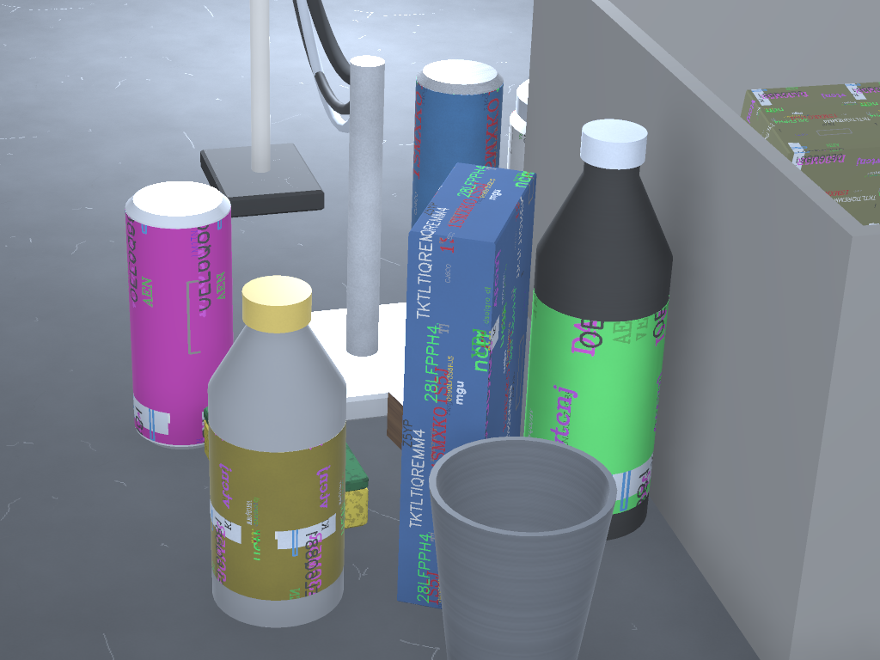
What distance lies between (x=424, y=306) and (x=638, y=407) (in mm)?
148

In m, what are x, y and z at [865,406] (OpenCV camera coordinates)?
(0.173, 0.031, 0.758)

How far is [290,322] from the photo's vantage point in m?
0.798

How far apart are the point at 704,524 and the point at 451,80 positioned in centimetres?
35.1

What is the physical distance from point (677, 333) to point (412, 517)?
0.162 metres

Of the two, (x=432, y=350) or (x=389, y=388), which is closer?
(x=432, y=350)

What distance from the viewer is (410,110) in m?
1.450

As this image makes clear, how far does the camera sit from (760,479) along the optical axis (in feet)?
2.703

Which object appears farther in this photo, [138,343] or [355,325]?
[355,325]

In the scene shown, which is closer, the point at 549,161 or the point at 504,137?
the point at 549,161

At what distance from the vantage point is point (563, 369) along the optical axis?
0.884 meters

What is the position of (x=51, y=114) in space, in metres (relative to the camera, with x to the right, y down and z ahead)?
(-0.293, -0.163, 1.414)

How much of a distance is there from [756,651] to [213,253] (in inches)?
12.96

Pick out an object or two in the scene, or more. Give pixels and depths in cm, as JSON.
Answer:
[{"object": "bottle", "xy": [602, 318], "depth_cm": 86.6}, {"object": "cup", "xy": [514, 571], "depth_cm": 76.0}]

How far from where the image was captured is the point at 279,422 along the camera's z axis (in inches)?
31.52

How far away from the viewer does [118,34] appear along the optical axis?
1587 millimetres

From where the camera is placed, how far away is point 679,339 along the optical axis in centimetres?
90.2

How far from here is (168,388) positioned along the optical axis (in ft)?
3.164
